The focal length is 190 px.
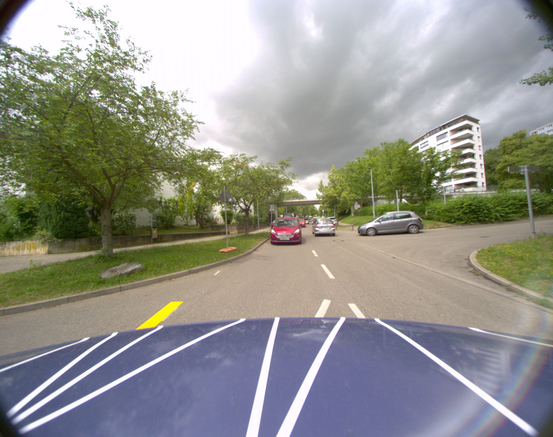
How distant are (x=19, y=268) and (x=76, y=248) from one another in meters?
3.42

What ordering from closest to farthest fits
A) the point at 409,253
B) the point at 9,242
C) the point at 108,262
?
the point at 108,262 → the point at 409,253 → the point at 9,242

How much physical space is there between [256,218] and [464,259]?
24.1m

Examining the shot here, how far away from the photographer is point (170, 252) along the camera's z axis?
32.9ft

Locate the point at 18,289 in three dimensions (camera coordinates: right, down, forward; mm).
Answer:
(-6322, 1679, 4730)

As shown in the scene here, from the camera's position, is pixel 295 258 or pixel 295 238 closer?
pixel 295 258

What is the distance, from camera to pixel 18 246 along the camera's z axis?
10.1m

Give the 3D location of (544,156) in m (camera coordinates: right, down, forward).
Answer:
(18.85, -4.52, 13.70)

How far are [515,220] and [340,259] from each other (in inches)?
628

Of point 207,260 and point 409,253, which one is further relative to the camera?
point 409,253

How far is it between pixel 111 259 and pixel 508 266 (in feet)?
39.9

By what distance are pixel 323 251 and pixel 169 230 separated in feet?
48.0

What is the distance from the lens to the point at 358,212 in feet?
120

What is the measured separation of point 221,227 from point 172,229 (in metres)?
4.52

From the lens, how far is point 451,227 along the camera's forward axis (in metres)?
14.6

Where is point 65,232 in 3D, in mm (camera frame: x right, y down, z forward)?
(-11144, 637, 10186)

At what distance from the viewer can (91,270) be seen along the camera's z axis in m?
6.23

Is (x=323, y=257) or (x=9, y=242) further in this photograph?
(x=9, y=242)

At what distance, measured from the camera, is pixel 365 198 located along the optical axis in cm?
3152

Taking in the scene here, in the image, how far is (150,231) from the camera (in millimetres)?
16470

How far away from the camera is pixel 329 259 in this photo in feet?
26.2

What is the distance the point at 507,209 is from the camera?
14.1 metres

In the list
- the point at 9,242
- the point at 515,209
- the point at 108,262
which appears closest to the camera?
the point at 108,262
